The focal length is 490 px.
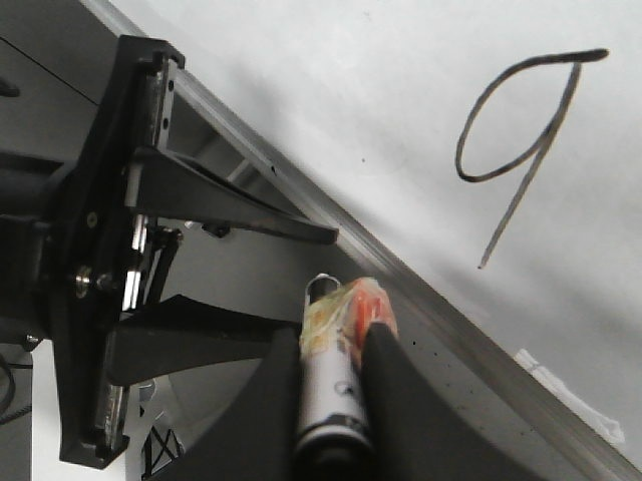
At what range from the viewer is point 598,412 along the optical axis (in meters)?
0.189

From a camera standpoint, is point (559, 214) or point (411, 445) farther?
point (559, 214)

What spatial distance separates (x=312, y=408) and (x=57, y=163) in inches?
5.34

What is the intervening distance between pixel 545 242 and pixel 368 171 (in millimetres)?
83

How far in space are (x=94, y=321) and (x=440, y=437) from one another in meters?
0.146

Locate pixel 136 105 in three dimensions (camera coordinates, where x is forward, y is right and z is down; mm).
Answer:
(189, -72, -48)

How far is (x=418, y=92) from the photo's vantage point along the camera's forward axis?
0.191m

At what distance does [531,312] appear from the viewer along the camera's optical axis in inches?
7.61

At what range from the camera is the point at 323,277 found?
0.174 metres

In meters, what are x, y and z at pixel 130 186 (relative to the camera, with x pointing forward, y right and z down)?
(0.169, -0.066, -0.015)

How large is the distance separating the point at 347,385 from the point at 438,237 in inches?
4.97

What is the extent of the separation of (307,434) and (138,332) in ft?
0.342

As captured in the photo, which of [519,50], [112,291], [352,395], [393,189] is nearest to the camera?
[352,395]

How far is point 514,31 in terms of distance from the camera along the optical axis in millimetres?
158

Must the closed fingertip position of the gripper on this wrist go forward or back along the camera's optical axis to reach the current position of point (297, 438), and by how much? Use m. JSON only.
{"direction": "back", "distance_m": 0.035}

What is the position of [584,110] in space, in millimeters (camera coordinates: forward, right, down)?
(152, 80, -37)

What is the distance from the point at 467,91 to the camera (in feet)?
0.582

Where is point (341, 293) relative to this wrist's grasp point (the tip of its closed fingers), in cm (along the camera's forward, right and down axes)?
(2.2, 0.4, -1.4)

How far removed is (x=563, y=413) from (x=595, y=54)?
0.138m

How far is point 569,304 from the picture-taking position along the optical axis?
0.181 metres

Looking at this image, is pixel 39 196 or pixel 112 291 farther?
pixel 112 291

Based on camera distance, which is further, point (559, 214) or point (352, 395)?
point (559, 214)

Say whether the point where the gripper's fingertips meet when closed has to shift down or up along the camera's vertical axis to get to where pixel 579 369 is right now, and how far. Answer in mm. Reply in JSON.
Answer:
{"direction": "down", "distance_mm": 21}

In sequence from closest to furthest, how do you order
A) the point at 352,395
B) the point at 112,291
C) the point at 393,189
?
1. the point at 352,395
2. the point at 112,291
3. the point at 393,189

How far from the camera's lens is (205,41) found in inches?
11.34

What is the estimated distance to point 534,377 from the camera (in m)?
0.205

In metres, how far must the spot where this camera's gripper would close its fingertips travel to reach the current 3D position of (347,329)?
0.010
